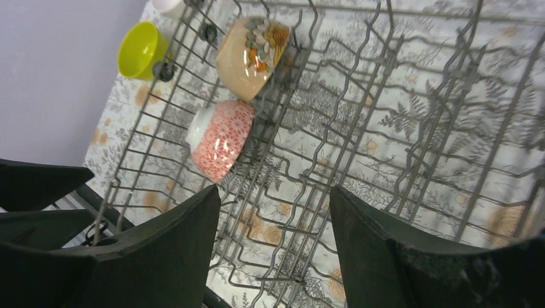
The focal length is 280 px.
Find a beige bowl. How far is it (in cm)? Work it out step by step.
Position in the image: (254, 44)
Opposite edges: (230, 90), (267, 19)
Apparent size = √((267 - 230)² + (90 - 19)²) = 80 px
Actual size ≈ 9.7 cm
Distance from the camera = focal length · actual size / apparent size = 280 · 9.7 / 80 = 34.0 cm
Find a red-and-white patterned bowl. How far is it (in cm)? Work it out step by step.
Position in the image: (218, 131)
Opposite edges: (200, 170), (232, 101)
Apparent size = √((232 - 200)² + (170 - 101)²) = 76 px
Actual size ≈ 9.5 cm
Distance from the camera = focal length · actual size / apparent size = 280 · 9.5 / 76 = 35.0 cm
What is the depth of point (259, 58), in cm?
32.0
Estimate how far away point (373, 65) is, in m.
0.346
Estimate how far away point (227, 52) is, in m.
0.330
